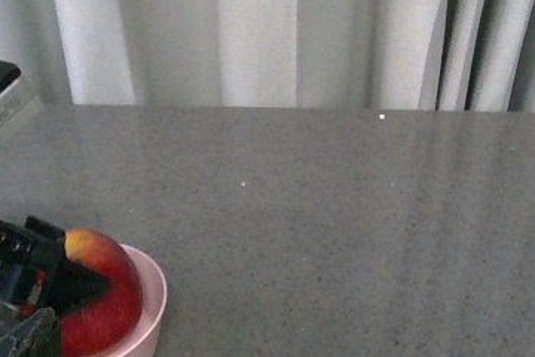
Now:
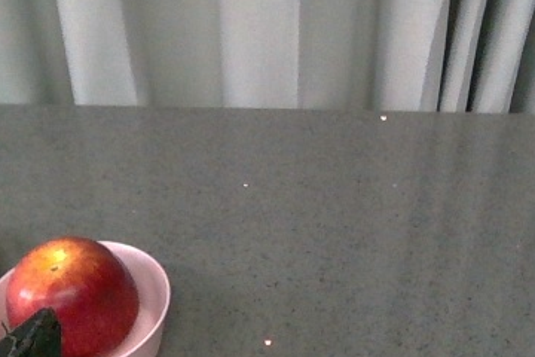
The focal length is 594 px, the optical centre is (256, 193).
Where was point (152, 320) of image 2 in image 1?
[149, 319]
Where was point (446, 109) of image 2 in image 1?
[445, 107]
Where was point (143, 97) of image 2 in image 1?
[141, 96]
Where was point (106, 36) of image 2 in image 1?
[104, 35]
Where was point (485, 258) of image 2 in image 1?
[483, 256]
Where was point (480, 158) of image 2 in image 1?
[479, 157]
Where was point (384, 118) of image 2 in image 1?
[382, 116]
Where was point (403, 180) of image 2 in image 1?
[401, 179]
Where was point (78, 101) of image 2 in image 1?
[76, 101]
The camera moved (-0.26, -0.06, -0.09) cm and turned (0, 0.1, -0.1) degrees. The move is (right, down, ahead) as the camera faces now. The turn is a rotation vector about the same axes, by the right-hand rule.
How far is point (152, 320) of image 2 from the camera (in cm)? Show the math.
Same point in image 1: (149, 319)
Lens distortion: small
Corrected for the turn = (149, 319) rotated by (0, -0.1, 0.1) degrees = (148, 319)
Shift in x = 148 - 152 = -4 px, too small to triangulate
Depth ~ 39.3 cm
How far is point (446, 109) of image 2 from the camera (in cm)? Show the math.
Same point in image 1: (445, 107)
Lens distortion: small
Corrected for the turn = (445, 107) rotated by (0, -0.1, 0.1) degrees = (444, 107)
Shift in x = 444 - 446 = -2 px, too small to triangulate
Depth ~ 71.3 cm
